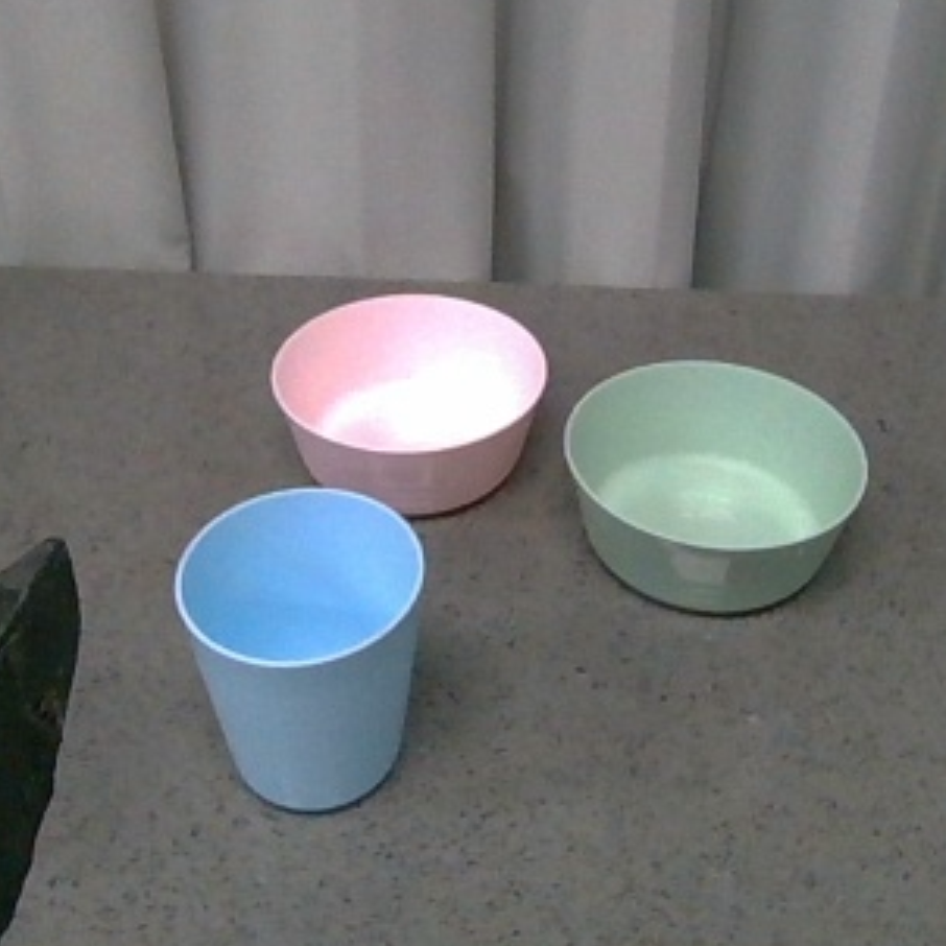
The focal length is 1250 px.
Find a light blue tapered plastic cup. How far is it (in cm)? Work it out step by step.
Pixel: (296, 584)
Edges: (299, 490), (299, 809)
Size in the image = 809 - 490 = 319 px
True size ≈ 10.0 cm
Distance = focal length × true size / size in the image = 1250 × 10.0 / 319 = 39.2 cm
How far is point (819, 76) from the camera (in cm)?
66.1
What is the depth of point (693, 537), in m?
0.52
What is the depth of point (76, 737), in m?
0.43
